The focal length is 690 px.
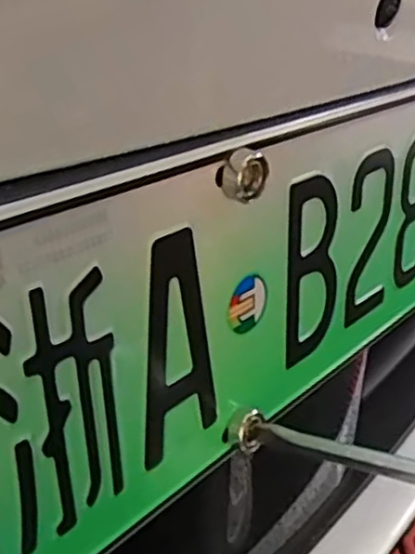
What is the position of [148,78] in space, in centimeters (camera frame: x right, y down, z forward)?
(-3.8, -12.9, 45.5)

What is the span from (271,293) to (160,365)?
0.070m

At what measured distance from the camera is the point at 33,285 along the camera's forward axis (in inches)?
7.82

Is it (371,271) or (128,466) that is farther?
(371,271)

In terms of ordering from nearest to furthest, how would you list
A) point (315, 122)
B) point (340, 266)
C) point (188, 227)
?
point (188, 227), point (315, 122), point (340, 266)

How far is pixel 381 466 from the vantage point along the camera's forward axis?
0.245m

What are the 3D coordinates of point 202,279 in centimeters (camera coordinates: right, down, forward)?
(-0.2, 0.1, 25.9)

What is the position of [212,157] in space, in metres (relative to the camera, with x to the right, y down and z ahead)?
(0.002, -0.042, 0.243)

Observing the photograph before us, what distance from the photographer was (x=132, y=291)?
22.8cm

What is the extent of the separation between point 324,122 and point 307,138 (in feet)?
0.046

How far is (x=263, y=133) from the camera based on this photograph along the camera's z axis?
10.36 inches

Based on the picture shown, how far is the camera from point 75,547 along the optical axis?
23.8 centimetres

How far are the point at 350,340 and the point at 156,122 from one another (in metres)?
0.219

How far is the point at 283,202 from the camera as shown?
0.930 ft

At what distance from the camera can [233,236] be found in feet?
0.877

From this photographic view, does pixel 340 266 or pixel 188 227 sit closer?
pixel 188 227

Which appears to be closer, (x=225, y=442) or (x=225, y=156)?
(x=225, y=156)

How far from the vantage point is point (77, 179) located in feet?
0.671

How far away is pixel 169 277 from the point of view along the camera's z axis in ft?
0.794

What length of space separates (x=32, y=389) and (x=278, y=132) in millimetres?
135

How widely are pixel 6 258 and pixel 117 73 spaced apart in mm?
279

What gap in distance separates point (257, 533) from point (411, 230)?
0.219 m

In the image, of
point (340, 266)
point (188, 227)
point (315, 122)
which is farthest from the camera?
point (340, 266)
